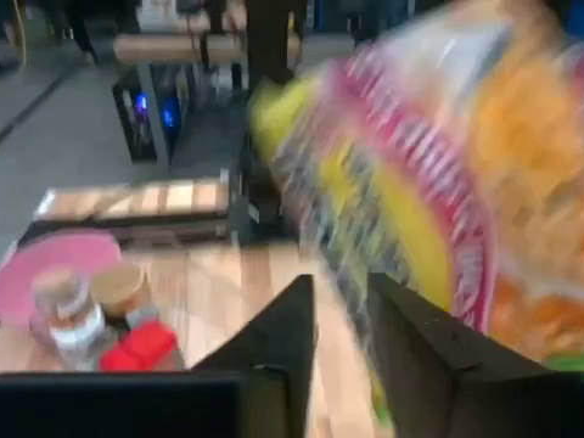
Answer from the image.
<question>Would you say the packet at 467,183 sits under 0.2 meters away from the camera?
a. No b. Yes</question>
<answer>b.</answer>
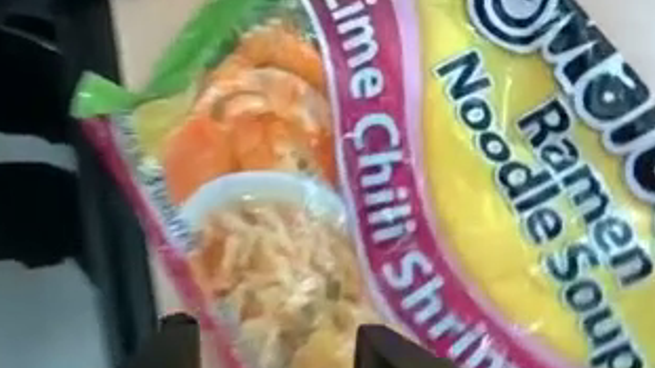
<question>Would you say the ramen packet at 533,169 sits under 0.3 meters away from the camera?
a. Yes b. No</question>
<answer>a.</answer>
